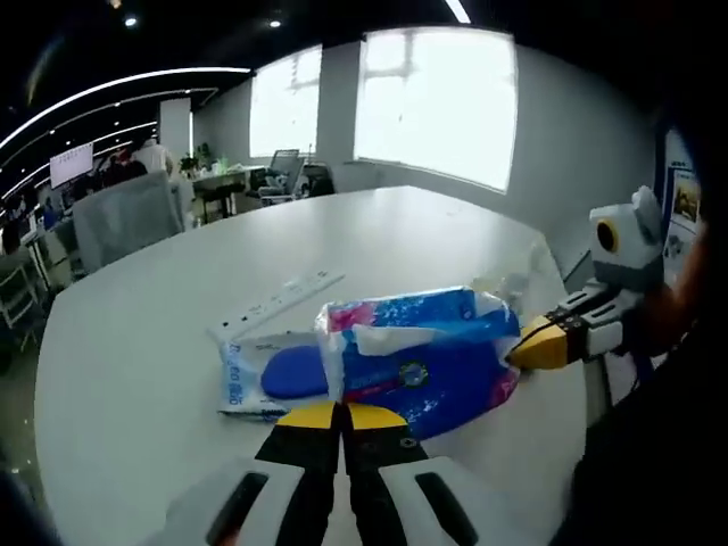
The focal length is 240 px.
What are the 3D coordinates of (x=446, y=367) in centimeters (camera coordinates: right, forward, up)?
(5.1, 12.3, -4.5)

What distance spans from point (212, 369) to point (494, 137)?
2.291 m

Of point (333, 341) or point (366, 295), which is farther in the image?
point (366, 295)

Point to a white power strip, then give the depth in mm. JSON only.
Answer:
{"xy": [280, 305], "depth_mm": 406}

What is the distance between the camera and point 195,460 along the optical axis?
17.1cm

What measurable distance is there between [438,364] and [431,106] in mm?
2412

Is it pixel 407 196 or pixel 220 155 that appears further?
pixel 220 155

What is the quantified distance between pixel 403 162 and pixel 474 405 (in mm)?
2425

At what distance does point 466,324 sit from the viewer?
5.36 inches

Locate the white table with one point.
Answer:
(137, 330)

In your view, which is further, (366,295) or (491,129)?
(491,129)

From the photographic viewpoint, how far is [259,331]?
0.350 metres

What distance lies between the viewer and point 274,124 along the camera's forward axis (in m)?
2.844

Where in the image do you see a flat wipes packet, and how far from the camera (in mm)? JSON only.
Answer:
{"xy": [238, 378], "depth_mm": 269}

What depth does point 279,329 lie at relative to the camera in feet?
1.173

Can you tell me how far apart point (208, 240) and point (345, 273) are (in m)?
0.462

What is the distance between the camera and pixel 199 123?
3568mm

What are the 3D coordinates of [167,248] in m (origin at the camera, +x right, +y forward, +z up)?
(-0.598, 0.592, 0.125)

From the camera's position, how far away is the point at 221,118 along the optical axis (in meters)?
3.443

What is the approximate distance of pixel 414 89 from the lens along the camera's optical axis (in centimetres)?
167.8
